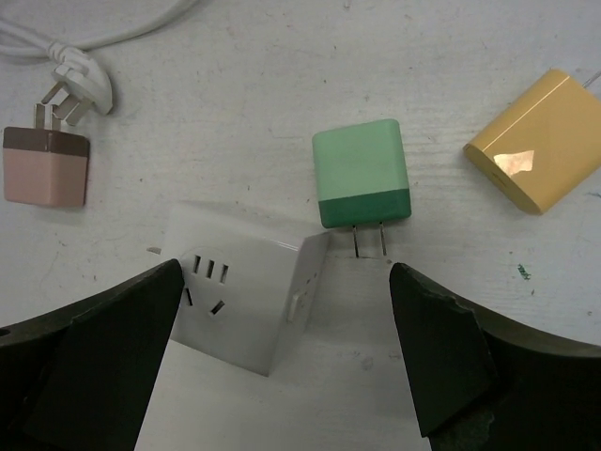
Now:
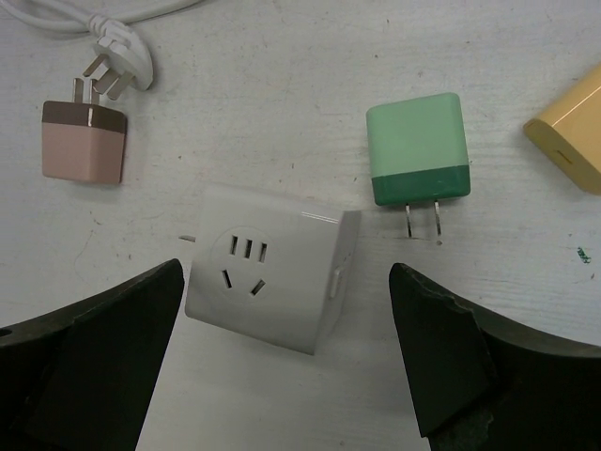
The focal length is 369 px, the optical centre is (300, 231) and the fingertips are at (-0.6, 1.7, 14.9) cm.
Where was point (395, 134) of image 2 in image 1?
[339, 159]
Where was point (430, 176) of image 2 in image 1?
[373, 199]
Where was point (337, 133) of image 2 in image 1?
[290, 156]
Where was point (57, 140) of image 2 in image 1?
[19, 165]
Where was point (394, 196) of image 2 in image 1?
[340, 219]
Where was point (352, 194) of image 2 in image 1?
[305, 214]
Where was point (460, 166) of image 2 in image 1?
[400, 190]
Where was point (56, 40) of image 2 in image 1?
[19, 65]
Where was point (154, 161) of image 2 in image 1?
[116, 183]
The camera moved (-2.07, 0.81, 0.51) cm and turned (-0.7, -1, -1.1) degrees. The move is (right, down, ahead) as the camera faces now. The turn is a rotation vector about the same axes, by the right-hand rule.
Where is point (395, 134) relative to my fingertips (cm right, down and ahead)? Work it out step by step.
Match in image 1: (339, 159)
Lens distortion: small
Without the rotation = (339, 159) rotated by (0.7, 1, 1.1) degrees = (347, 155)
Disparity in x = 347 - 395 = -48 px
Pixels from centre = 347 - 300 = 47 px
Depth = (focal length * move right - pixels from centre * move ahead) / disparity = (369 * (-2.07) - 47 * 0.51) / (-48) = (-763.83 - 23.97) / (-48) = -787.8 / (-48) = 16.4 cm
Right of the camera = (x - centre x) * depth / focal length = (395 - 300) * 16.4 / 369 = 4.2 cm
Down from the camera = (y - centre y) * depth / focal length = (134 - 231) * 16.4 / 369 = -4.3 cm
Offset = (right, down, depth) - fingertips = (4.2, -4.3, 16.4) - (-0.6, 1.7, 14.9) = (4.8, -6.0, 1.5) cm
Between the fingers? no
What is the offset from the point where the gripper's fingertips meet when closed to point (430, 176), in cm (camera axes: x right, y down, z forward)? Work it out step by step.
Match in image 1: (373, 199)
Lens distortion: small
Without the rotation = (373, 199) rotated by (0.7, 1, 1.1) degrees = (380, 196)
Disparity in x = 380 - 430 = -50 px
Pixels from centre = 380 - 300 = 80 px
Depth = (focal length * move right - pixels from centre * move ahead) / disparity = (369 * (-2.07) - 80 * 0.51) / (-50) = (-763.83 - 40.8) / (-50) = -804.63 / (-50) = 16.1 cm
Right of the camera = (x - centre x) * depth / focal length = (430 - 300) * 16.1 / 369 = 5.7 cm
Down from the camera = (y - centre y) * depth / focal length = (176 - 231) * 16.1 / 369 = -2.4 cm
Offset = (right, down, depth) - fingertips = (5.7, -2.4, 16.1) - (-0.6, 1.7, 14.9) = (6.3, -4.1, 1.2) cm
Between the fingers? no
